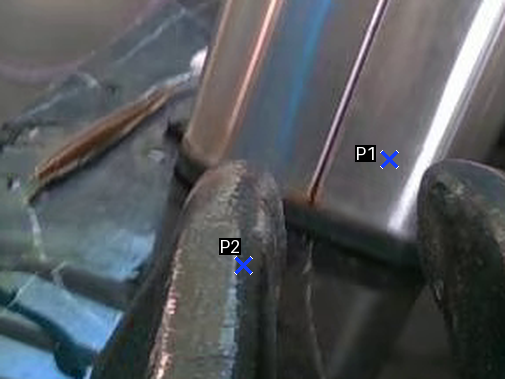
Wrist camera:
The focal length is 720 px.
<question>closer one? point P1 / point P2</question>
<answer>Point P2</answer>
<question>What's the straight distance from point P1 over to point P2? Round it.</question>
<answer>Approx. 7 inches</answer>
